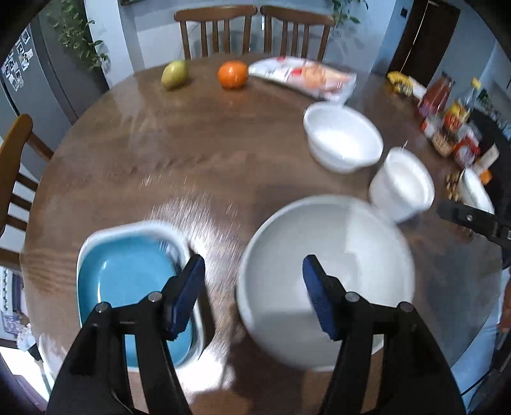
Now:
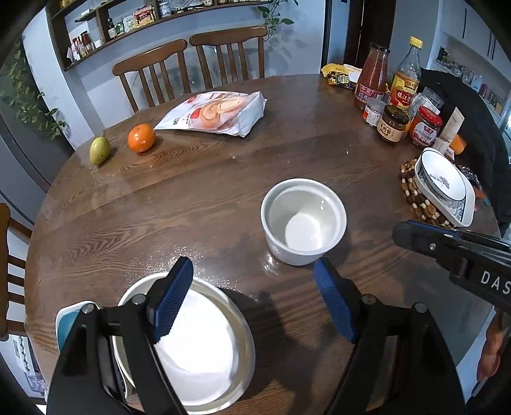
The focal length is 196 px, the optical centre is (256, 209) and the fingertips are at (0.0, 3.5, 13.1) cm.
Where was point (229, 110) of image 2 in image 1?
[333, 80]
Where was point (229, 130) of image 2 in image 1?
[330, 96]
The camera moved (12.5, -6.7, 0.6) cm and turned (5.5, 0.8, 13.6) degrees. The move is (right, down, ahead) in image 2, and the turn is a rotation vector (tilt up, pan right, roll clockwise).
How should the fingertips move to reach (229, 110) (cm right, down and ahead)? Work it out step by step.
In image 1: (333, 80)
Lens distortion: too large to triangulate
Depth ≈ 29.5 cm
Right of the camera ≈ -4.5 cm
Down from the camera ≈ -16.3 cm
From the fingertips = (right, down, depth) - fingertips = (-4.5, -16.3, 29.5) - (0.0, 3.5, 13.1) = (-4.5, -19.8, 16.4) cm
Would the fingertips close on that exact spot? no
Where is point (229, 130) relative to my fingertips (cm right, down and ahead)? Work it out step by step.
In image 1: (330, 96)
Lens distortion: too large to triangulate
Depth ≈ 30.8 cm
Right of the camera ≈ -4.6 cm
Down from the camera ≈ -13.3 cm
From the fingertips = (right, down, depth) - fingertips = (-4.6, -13.3, 30.8) - (0.0, 3.5, 13.1) = (-4.6, -16.8, 17.7) cm
Would the fingertips close on that exact spot? no
